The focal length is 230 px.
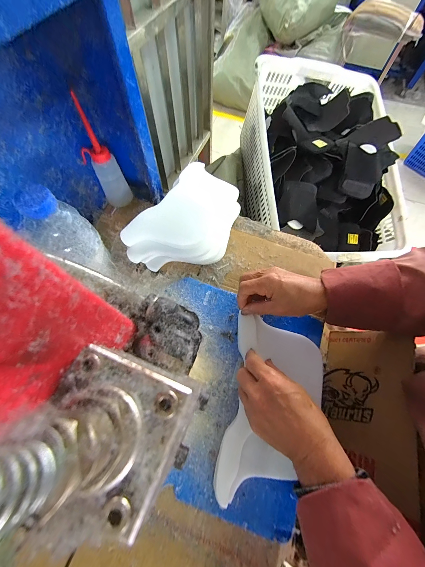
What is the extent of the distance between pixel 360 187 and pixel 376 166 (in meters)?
0.067

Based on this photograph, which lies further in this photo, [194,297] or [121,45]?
[194,297]

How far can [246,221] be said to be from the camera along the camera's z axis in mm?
499

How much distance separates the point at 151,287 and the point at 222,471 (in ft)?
0.969

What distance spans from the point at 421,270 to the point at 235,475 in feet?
1.175

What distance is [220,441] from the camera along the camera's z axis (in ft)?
1.066

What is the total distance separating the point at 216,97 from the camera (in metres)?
1.621

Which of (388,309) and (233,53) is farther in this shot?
(233,53)

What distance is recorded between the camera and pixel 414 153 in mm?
1436

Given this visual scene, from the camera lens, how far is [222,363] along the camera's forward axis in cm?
36.8

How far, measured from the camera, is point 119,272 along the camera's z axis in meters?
0.427

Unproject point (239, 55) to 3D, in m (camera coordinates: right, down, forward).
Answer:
(0.185, -1.536, 1.533)

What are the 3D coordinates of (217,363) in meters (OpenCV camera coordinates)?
(0.007, 0.129, 0.367)

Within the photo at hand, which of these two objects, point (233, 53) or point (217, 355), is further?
point (233, 53)

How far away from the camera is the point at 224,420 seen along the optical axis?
33.5 cm

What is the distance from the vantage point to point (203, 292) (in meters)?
0.412

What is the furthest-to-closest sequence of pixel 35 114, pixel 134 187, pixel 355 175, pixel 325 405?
pixel 355 175 → pixel 134 187 → pixel 325 405 → pixel 35 114

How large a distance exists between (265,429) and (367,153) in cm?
71.1

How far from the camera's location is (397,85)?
71.50 inches

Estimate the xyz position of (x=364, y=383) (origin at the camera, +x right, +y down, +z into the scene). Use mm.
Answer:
(251, 165, 377)

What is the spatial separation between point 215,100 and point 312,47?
0.651 metres

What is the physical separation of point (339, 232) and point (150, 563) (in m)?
0.763

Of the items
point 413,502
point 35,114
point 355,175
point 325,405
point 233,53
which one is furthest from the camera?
point 233,53
